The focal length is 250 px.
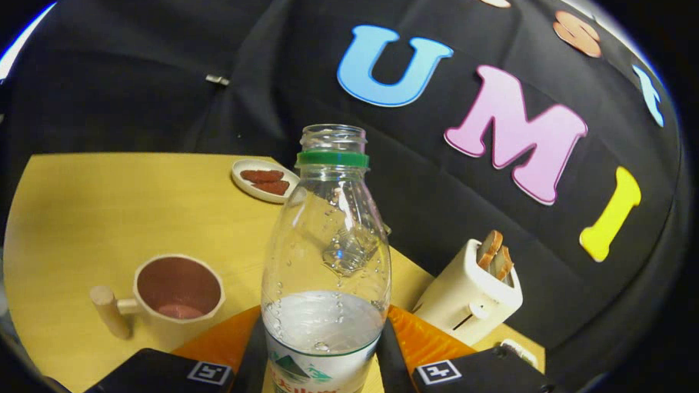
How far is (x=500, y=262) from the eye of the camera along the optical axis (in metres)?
0.325

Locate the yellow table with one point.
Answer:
(81, 224)

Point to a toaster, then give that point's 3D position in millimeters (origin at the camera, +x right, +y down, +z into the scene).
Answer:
(471, 290), at (153, 129, 265)

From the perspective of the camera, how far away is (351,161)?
103 millimetres

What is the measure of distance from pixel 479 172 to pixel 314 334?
1.934 feet

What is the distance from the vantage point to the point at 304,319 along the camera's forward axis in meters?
0.091

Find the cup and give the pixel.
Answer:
(178, 295)

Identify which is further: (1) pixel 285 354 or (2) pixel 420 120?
(2) pixel 420 120

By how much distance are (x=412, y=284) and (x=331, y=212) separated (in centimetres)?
40.0

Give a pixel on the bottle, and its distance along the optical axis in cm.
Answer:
(325, 278), 9.3 cm

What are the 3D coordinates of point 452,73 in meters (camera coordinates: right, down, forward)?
(0.282, -0.374, 0.557)

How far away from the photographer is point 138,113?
0.676 m

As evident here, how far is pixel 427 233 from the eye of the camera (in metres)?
0.633

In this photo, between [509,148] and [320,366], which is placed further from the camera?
[509,148]

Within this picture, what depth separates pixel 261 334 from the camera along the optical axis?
0.323ft

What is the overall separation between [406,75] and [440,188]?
0.365 meters

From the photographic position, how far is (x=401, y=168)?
653 mm

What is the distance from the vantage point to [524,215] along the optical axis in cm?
51.2

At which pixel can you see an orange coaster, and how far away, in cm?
[423,340], 9.4 cm

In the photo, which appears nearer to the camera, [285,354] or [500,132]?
[285,354]

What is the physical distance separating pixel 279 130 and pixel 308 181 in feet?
2.724

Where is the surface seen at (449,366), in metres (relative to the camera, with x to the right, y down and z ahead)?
(0.038, 0.069, 0.065)
